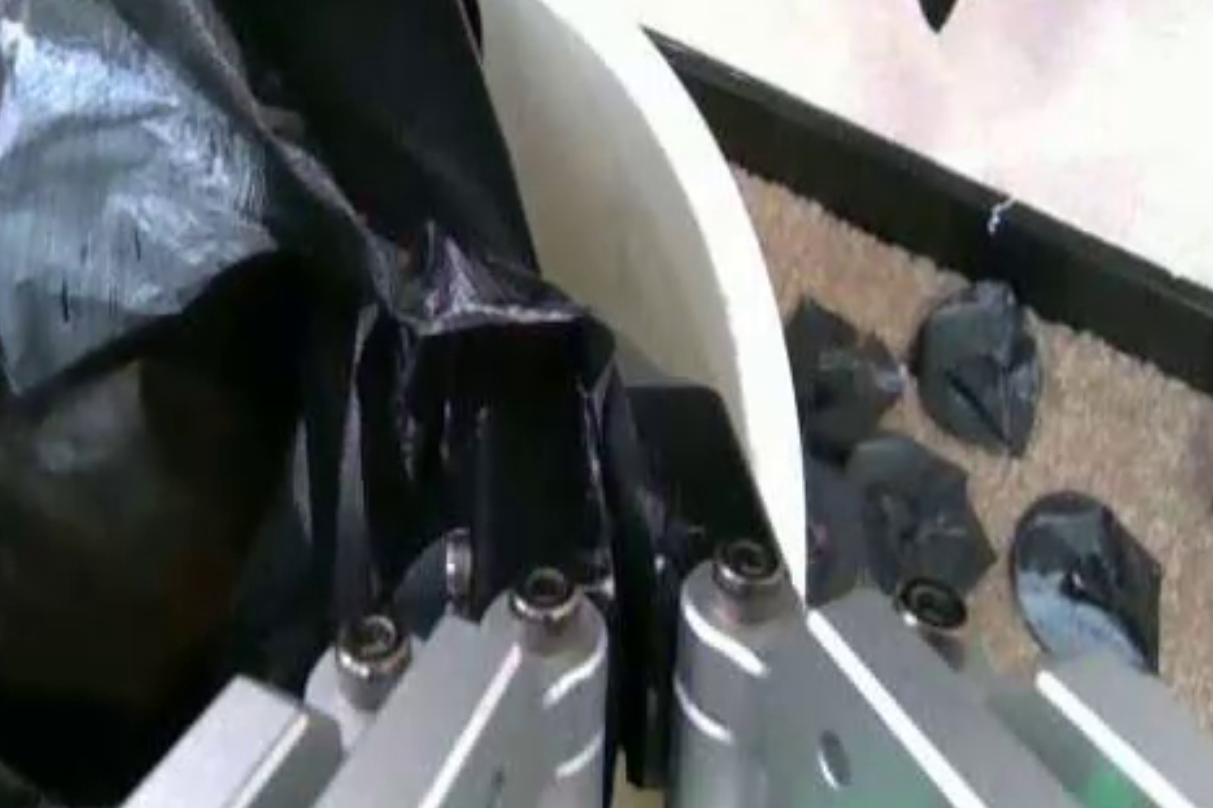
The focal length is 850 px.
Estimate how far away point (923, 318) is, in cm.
46.6
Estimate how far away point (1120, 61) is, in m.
0.343
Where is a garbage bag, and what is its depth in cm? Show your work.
Position in the image: (1087, 583)
Opposite edges: (1014, 580), (1159, 580)
Size in the image = 1159 − 1014 = 145 px
Physical size ≈ 6.7 cm
Depth = focal length × physical size / size in the image = 850 × 6.7 / 145 = 39.3 cm
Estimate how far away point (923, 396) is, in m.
0.453
